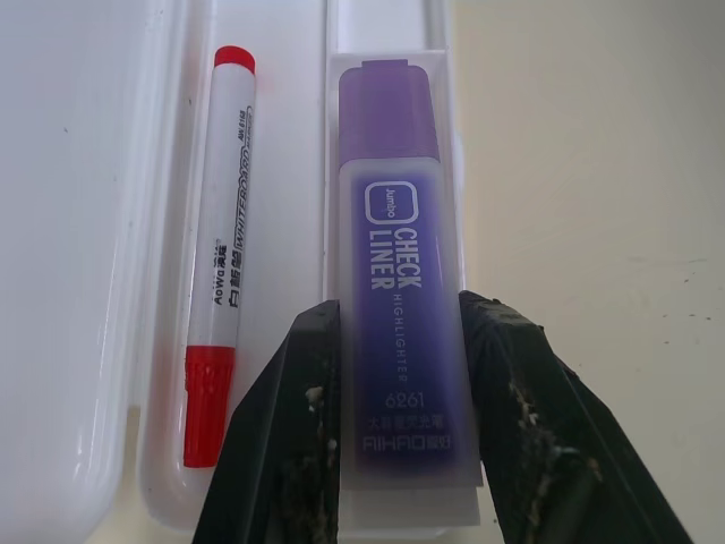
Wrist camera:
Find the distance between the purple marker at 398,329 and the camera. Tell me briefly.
In this image, the depth of the purple marker at 398,329 is roughly 8.3 cm.

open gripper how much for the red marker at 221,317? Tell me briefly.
The real width of the red marker at 221,317 is roughly 1.4 cm.

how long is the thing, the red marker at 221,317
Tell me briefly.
The actual length of the red marker at 221,317 is close to 13.3 cm.

